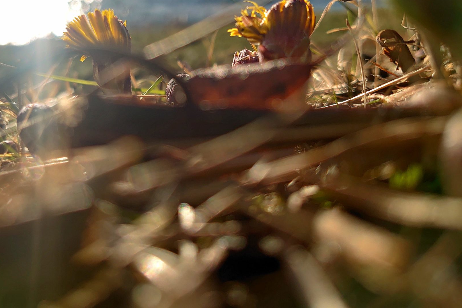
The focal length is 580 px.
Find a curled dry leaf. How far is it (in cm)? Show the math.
Pixel: (396, 49)
Endpoints: (381, 30), (411, 69)
Size in the image = √((411 − 381)² + (69 − 30)²) = 49 px
Physical size ≈ 1.4 cm
Distance from the camera = focal length × physical size / size in the image = 580 × 1.4 / 49 = 16.6 cm
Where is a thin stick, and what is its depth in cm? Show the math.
Pixel: (380, 87)
Endpoints: (317, 107), (429, 67)
Size in the image = √((429 − 317)² + (107 − 67)²) = 119 px
Physical size ≈ 3.2 cm
Distance from the camera = focal length × physical size / size in the image = 580 × 3.2 / 119 = 15.6 cm
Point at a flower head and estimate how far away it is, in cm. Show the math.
Pixel: (278, 27)
Endpoints: (228, 31), (314, 24)
Size in the image = √((314 − 228)² + (31 − 24)²) = 86 px
Physical size ≈ 2.4 cm
Distance from the camera = focal length × physical size / size in the image = 580 × 2.4 / 86 = 16.2 cm
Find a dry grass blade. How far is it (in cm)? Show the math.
Pixel: (343, 145)
Endpoints: (243, 178), (442, 117)
Size in the image = √((442 − 243)² + (178 − 117)²) = 208 px
Physical size ≈ 4.0 cm
Distance from the camera = focal length × physical size / size in the image = 580 × 4.0 / 208 = 11.2 cm
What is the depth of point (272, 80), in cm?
13.1
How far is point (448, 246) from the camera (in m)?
0.094
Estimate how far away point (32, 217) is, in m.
0.105
